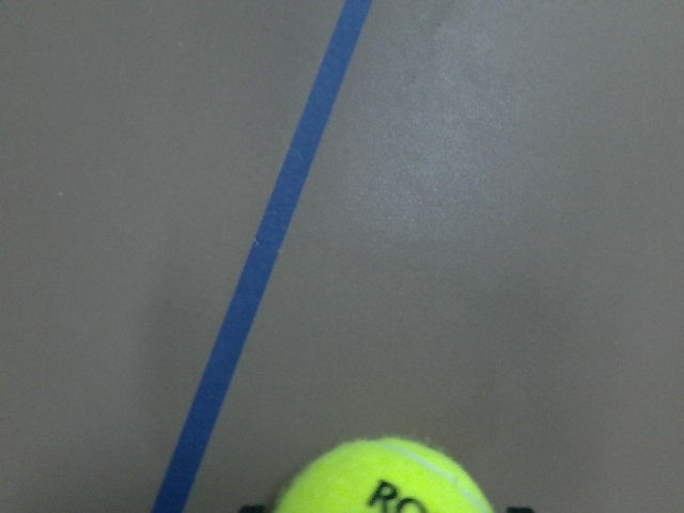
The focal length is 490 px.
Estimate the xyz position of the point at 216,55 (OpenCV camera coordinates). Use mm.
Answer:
(-52, -83, 205)

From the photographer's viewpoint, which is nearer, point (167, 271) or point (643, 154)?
point (167, 271)

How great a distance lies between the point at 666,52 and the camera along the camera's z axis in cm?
22.4

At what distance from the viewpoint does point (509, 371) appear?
0.20m

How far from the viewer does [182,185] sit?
0.20 meters

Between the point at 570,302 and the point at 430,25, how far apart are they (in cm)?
13.3

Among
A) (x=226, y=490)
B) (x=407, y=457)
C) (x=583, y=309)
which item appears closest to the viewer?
(x=407, y=457)

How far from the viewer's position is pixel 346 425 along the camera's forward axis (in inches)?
7.41

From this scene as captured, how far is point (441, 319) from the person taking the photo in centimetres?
19.7

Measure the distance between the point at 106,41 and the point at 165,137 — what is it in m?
0.05

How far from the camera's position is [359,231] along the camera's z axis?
0.20 metres

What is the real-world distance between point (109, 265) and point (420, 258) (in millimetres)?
122

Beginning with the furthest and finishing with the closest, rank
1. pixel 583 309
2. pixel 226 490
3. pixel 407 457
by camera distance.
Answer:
pixel 583 309, pixel 226 490, pixel 407 457

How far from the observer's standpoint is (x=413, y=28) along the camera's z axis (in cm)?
21.5

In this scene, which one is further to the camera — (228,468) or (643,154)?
(643,154)

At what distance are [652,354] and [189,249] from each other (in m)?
0.19

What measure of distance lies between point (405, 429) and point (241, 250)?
0.09m

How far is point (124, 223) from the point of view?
19.2 centimetres

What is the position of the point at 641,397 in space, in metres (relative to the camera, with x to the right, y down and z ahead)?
(0.121, 0.058, 0.199)

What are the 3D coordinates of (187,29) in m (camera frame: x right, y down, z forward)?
(-0.065, -0.094, 0.206)

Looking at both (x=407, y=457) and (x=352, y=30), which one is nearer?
(x=407, y=457)

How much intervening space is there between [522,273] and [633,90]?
0.10 meters

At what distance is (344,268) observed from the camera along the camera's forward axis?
0.646 feet
